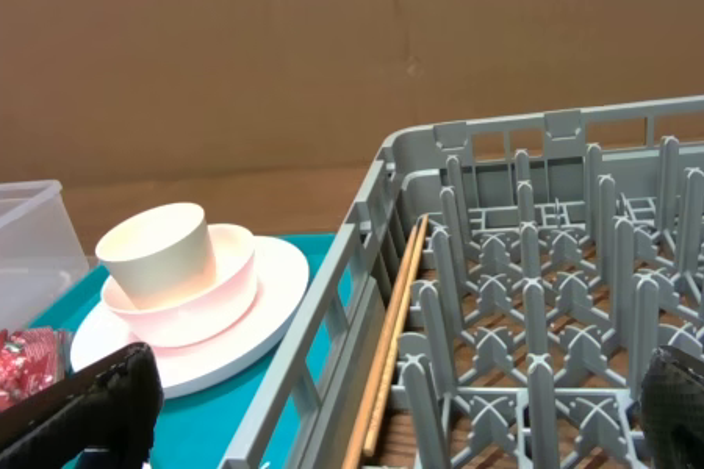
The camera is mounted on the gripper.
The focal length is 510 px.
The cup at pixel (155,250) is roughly 6.9 cm across.
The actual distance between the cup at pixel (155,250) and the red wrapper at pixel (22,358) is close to 14.8 cm.
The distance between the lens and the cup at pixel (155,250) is 35.0 cm.
